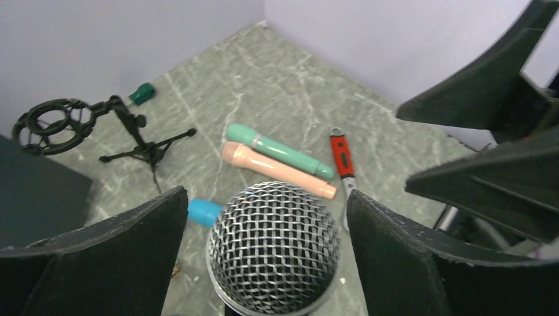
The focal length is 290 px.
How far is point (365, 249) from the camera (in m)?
0.117
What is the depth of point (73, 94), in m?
0.590
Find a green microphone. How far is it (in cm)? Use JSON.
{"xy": [241, 134], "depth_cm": 58.3}
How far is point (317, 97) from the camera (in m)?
0.706
